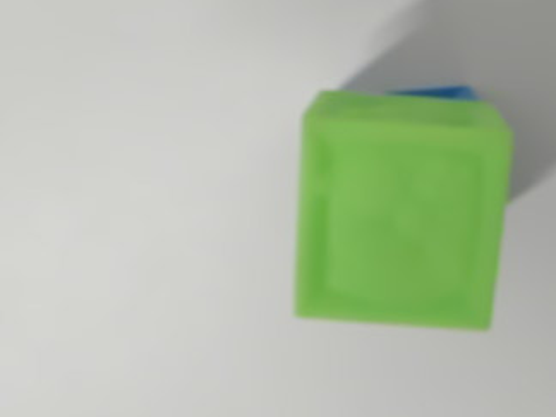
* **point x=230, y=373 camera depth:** 35 cm
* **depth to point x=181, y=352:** 35 cm
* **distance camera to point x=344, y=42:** 32 cm
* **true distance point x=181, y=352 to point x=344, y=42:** 14 cm
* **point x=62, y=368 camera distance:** 36 cm
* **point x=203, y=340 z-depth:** 35 cm
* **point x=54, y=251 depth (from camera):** 35 cm
